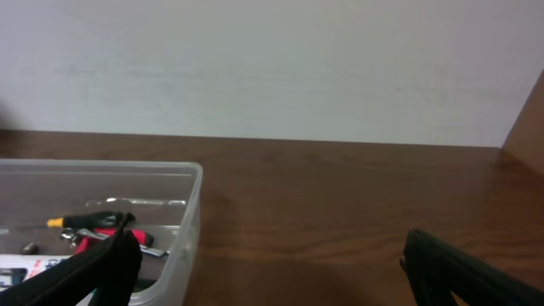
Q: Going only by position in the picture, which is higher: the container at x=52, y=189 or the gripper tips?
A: the container at x=52, y=189
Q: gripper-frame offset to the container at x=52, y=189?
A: left by 28.0 cm, down by 11.9 cm and forward by 22.4 cm
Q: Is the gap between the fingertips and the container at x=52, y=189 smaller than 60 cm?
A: yep
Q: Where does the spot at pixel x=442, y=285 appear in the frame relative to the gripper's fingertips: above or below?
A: below
